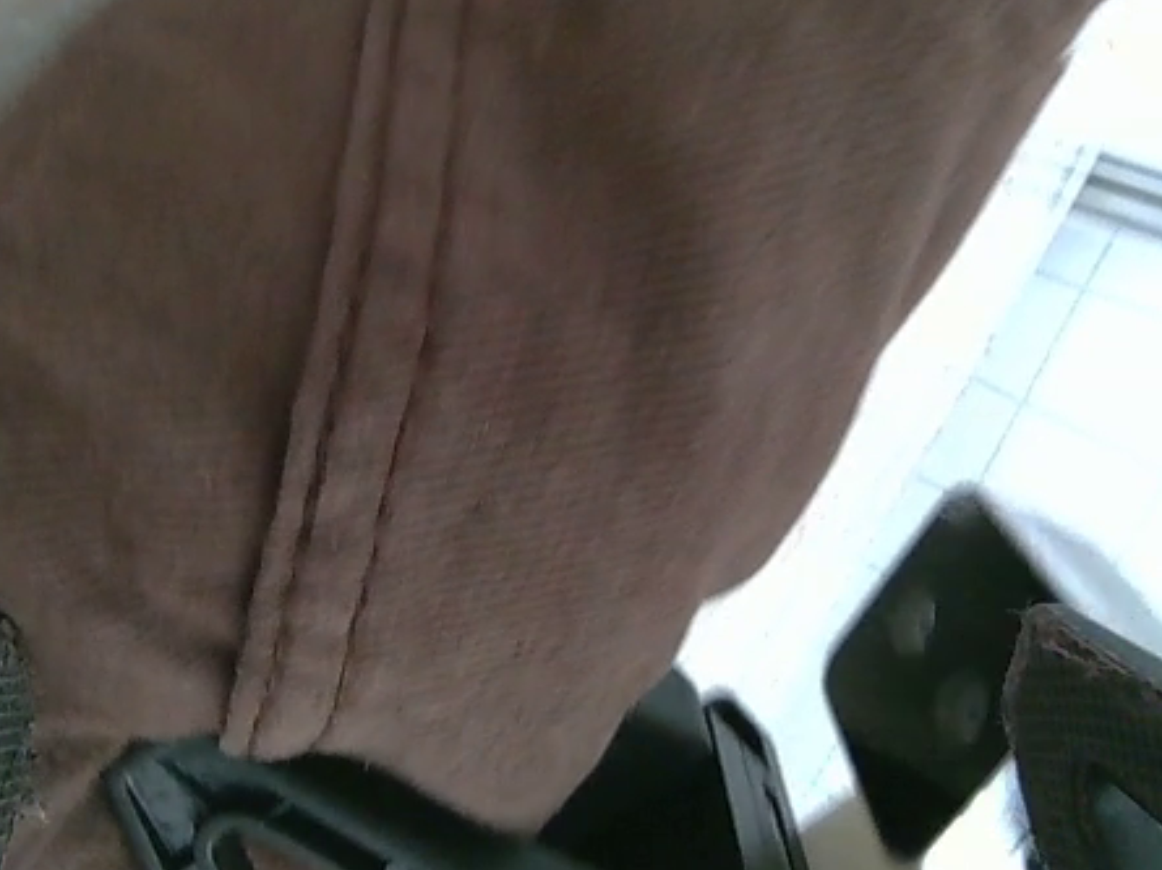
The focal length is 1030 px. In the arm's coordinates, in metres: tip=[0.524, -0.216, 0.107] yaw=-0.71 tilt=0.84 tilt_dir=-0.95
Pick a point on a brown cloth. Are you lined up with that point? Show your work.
Brown cloth: at (134, 359)
Where the gripper would land, going straight down: (29, 277)
Offset right in the image ≈ -0.013 m (measured in the arm's xy plane; from this camera angle, the point appears right of the landing spot)
Offset up in the image ≈ 0.028 m (measured in the arm's xy plane; from this camera angle, the point appears below the landing spot)
Image right, in the arm's axes = (cos(yaw), sin(yaw)) = (cos(-0.71), sin(-0.71)) = (0.758, -0.652)
Image up, in the arm's axes = (-sin(yaw), cos(yaw)) = (0.652, 0.758)
Move = offset right × image right + offset up × image up = -0.013 × (0.758, -0.652) + 0.028 × (0.652, 0.758) = (0.008, 0.030) m
New position = tip + move = (0.524, -0.216) + (0.008, 0.030) = (0.532, -0.186) m
Distance to move = √(0.008² + 0.030²) = 0.031 m
Lined up (within 0.02 m)? 0.031 ≥ 0.02, so no
